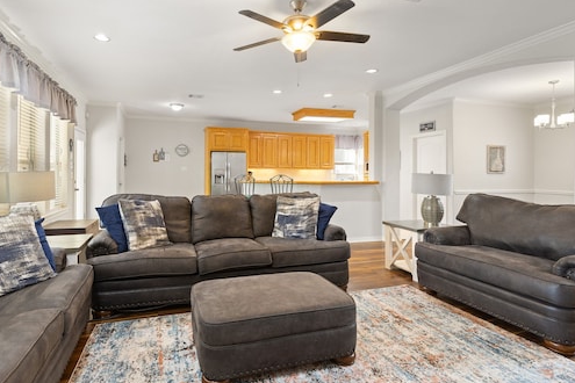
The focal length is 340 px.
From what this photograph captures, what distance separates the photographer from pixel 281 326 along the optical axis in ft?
5.97

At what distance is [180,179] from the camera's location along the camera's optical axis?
7.90 metres

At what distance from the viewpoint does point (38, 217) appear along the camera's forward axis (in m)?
2.21

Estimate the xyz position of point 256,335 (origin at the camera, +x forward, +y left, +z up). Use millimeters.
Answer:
(1777, 170, -743)

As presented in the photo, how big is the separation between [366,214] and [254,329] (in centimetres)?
413

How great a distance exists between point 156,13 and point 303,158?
6.46 m

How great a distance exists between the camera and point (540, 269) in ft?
8.33

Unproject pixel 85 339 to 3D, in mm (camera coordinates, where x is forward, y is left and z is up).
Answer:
(2246, 1386, -1007)

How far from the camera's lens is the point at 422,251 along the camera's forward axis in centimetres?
331

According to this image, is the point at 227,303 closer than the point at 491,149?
Yes

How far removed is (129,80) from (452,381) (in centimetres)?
487

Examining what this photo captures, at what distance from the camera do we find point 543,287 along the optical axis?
2356mm

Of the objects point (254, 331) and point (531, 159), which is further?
point (531, 159)

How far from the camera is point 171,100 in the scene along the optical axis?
5887mm

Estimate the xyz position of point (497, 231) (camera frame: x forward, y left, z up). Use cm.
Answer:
(327, -190, -35)

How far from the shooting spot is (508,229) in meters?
3.20

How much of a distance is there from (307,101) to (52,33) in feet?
14.0

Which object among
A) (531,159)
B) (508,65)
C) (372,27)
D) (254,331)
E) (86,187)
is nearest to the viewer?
(254,331)

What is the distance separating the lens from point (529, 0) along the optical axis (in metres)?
2.67

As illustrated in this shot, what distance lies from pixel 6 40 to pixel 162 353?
9.47ft

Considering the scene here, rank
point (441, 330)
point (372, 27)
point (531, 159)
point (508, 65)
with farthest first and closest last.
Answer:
point (531, 159) > point (508, 65) > point (372, 27) > point (441, 330)

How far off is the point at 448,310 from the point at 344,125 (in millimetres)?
6946

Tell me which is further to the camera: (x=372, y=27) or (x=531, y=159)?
(x=531, y=159)
